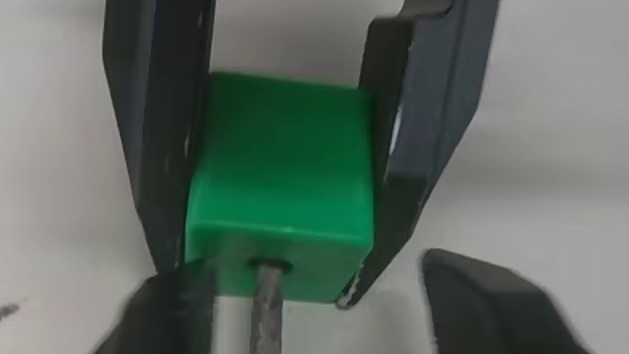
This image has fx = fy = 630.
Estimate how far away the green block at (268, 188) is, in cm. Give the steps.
Real size ≈ 2.7 cm
Opposite edges: (193, 179), (371, 201)
Apparent size = √((371 - 193)² + (201 - 179)²) = 179 px
Distance = focal length × real size / apparent size = 630 × 2.7 / 179 = 9.5 cm
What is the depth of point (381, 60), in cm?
10.5
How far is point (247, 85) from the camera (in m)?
0.10
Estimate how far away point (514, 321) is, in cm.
7.3
